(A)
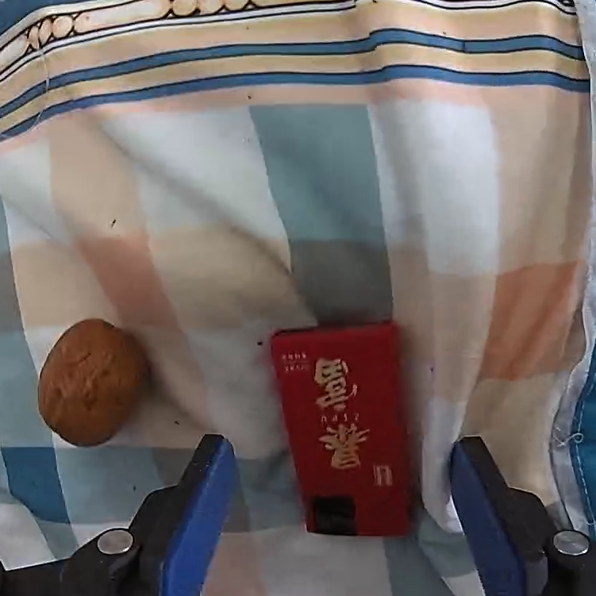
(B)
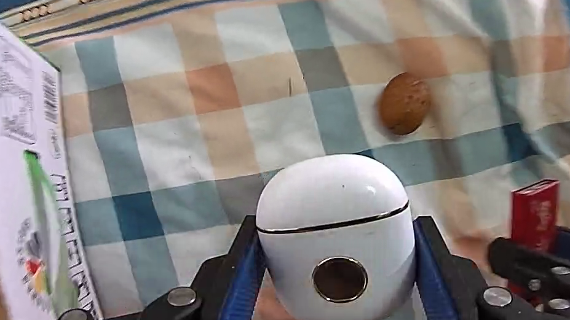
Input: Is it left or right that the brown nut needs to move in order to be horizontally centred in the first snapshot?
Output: right
